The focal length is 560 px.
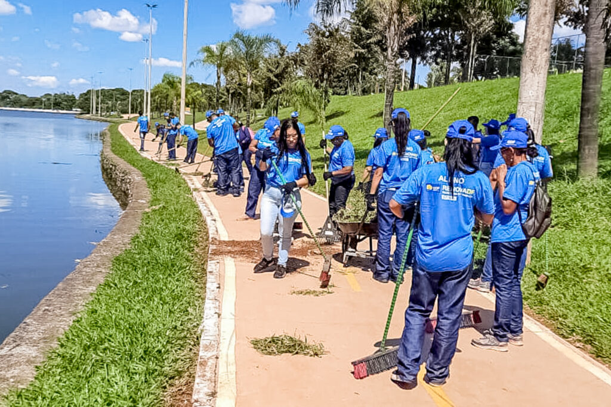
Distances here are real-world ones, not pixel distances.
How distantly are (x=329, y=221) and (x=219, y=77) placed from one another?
3416 cm

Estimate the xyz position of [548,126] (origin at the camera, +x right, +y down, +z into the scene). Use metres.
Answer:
(7.65, -2.45, 17.67)

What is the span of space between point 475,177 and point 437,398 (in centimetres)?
166

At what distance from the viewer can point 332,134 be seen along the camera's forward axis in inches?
324

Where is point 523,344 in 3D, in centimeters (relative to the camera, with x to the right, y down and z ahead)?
(205, 133, 527)

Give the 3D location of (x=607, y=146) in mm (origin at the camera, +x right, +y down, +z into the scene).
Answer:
(7820, -1467, 14492)

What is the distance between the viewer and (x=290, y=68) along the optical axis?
137 ft

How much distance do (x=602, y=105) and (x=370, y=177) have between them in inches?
538

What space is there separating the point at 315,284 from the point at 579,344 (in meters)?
2.92

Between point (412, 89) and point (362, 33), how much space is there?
7.10m

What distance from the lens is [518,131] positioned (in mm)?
5164

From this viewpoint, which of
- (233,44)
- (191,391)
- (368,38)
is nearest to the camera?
(191,391)

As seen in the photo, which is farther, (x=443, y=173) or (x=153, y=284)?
(x=153, y=284)

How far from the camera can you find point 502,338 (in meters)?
5.13

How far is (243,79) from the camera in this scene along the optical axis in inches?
1660

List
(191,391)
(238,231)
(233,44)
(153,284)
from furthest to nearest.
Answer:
(233,44)
(238,231)
(153,284)
(191,391)

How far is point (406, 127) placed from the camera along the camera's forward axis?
21.4 ft

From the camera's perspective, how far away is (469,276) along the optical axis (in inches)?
167

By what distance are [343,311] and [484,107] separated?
19.7 meters

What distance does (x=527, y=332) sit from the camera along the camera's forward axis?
5.61 m

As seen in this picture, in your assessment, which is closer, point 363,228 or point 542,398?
point 542,398

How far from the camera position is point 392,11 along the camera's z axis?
54.0 feet
